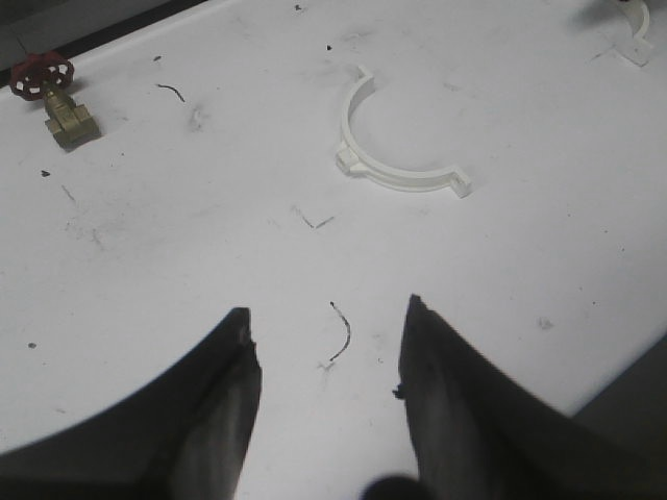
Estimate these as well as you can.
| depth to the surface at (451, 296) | 36.8 centimetres |
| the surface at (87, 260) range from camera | 38.0 centimetres |
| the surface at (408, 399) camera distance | 11.7 centimetres |
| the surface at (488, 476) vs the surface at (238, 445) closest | The surface at (488, 476) |
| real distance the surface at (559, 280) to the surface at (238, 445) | 32.9 centimetres |
